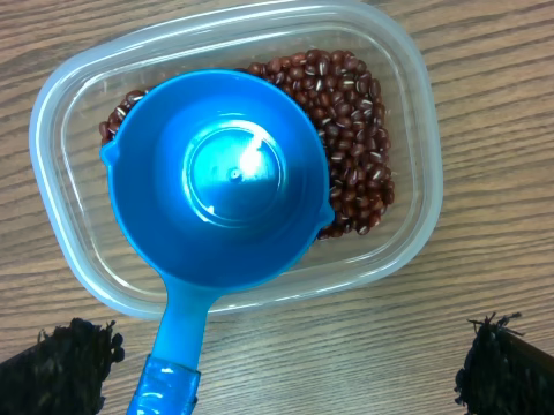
Align with the small blue scoop @ [215, 159]: left or right?
Left.

Quick one: in the hand's frame, is the small blue scoop @ [215, 159] up or down from the tool line, and how far?
1.6 centimeters up.

Along the line the hand is pointing, how far ahead of the fingertips does the small blue scoop @ [215, 159] lie?
10.2 centimeters.

